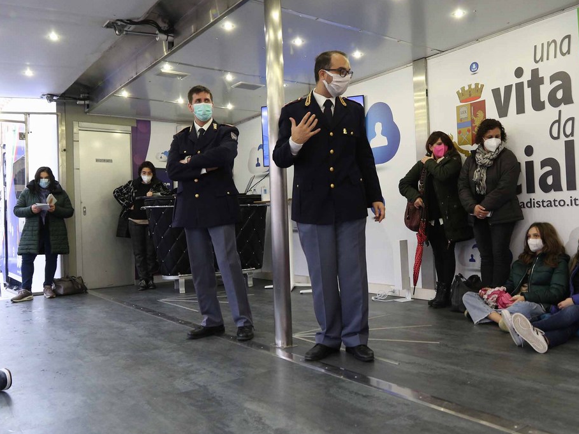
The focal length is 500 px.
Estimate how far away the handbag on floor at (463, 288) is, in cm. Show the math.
Edges: (460, 273), (460, 312)
Real size ≈ 34.5 cm
Size in the image = 312 - 273 = 39 px
Distance from the camera = focal length · real size / size in the image = 500 · 34.5 / 39 = 442.3 cm
